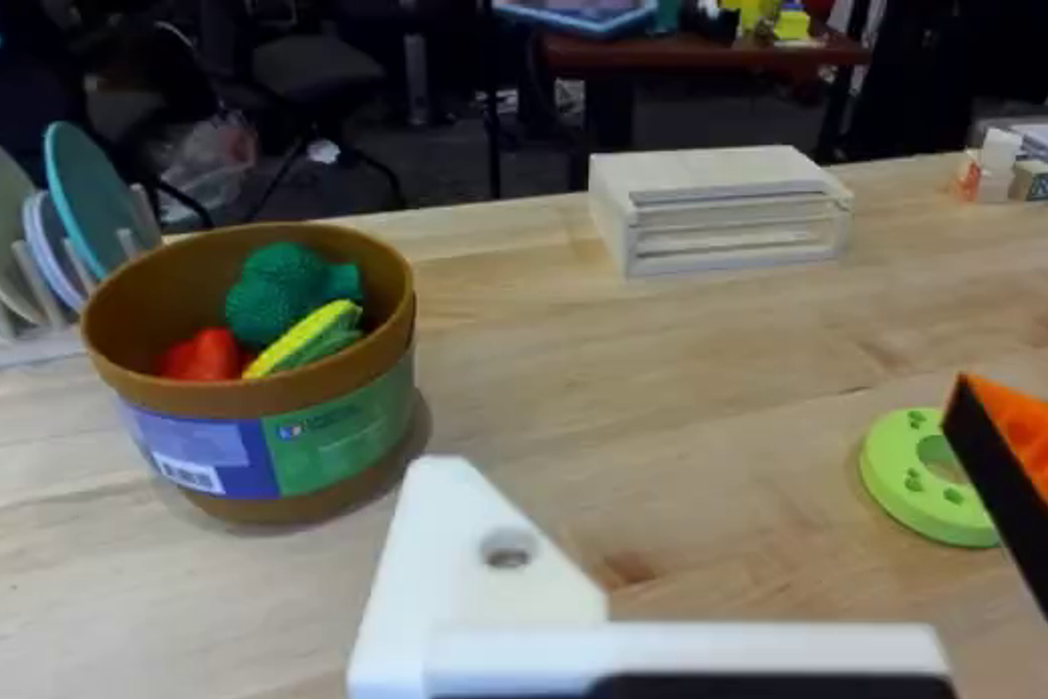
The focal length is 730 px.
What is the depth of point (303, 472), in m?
0.327
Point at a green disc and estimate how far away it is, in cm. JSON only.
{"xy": [920, 486], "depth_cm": 37.6}
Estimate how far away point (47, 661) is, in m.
0.294
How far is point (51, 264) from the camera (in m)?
0.414
